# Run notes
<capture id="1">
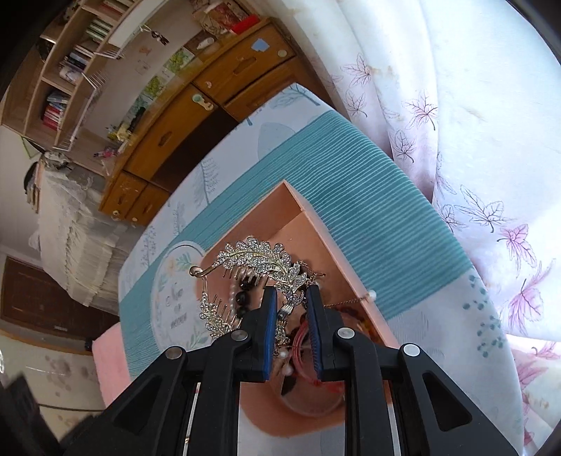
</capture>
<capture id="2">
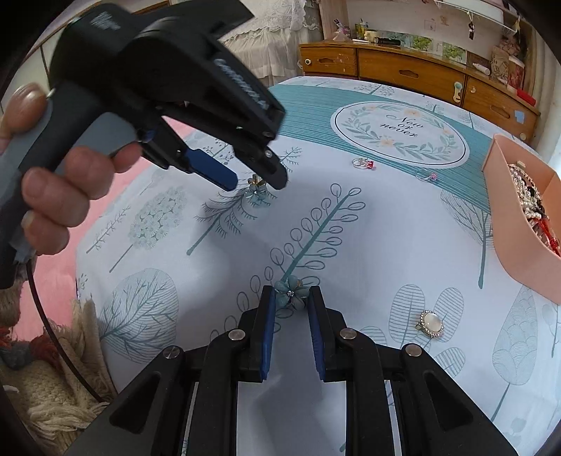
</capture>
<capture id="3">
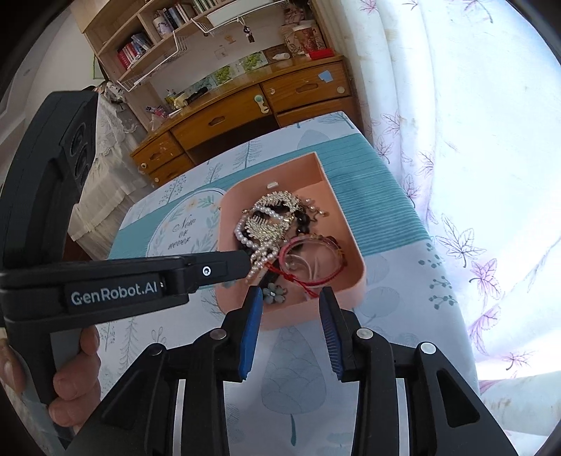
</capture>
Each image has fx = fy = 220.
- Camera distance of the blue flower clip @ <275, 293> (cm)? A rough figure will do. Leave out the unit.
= 20
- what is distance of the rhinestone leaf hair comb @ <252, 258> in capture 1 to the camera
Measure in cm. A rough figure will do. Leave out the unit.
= 15
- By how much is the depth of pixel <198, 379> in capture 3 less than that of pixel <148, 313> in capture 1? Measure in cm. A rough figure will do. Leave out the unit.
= 29
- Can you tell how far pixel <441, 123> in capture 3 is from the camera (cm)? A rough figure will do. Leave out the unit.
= 19
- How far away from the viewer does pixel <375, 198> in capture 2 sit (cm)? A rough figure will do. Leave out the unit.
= 17
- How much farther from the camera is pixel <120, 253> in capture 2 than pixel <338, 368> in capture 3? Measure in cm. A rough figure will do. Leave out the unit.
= 12
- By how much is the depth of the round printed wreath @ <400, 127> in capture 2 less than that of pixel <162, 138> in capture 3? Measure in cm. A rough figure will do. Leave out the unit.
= 62
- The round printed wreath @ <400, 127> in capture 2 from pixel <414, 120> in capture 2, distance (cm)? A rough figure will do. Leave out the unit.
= 5
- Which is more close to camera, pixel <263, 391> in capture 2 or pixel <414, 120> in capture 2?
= pixel <263, 391> in capture 2
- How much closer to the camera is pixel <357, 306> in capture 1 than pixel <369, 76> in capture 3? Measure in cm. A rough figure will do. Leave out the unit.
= 25
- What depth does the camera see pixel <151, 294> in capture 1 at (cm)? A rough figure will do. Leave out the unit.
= 35
